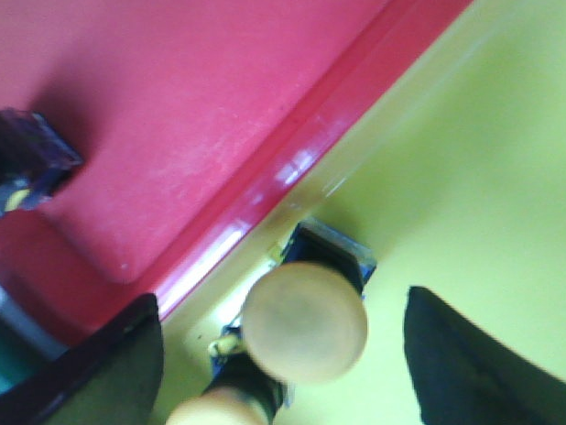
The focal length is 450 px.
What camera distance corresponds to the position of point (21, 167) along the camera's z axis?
0.179 m

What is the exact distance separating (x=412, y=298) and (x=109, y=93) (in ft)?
0.539

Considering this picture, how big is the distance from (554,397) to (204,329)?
0.175 m

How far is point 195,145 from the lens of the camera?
0.203 metres

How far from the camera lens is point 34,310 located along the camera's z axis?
197mm

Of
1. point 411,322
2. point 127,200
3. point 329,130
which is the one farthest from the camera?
point 127,200

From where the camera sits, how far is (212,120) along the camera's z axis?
0.654 ft

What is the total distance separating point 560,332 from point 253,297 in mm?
140

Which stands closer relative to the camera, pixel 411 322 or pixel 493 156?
pixel 411 322

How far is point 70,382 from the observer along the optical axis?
0.246 feet

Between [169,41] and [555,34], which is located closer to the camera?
[555,34]

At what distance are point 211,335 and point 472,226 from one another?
13.0cm

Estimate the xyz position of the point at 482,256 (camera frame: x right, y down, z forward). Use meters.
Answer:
(0.084, 0.018, 0.192)

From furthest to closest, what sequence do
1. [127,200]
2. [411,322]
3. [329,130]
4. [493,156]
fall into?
[127,200]
[493,156]
[329,130]
[411,322]

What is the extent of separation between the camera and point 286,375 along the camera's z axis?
13.8cm

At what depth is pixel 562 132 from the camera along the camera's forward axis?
0.581ft

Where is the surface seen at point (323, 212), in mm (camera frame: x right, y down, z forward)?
(18, 0, 202)

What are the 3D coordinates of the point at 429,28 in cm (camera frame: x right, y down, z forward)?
(4.8, -6.1, 15.0)

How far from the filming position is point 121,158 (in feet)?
0.692

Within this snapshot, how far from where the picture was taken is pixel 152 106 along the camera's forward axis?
8.00 inches

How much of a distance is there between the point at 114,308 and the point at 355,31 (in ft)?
0.520

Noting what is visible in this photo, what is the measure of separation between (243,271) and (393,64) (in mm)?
111
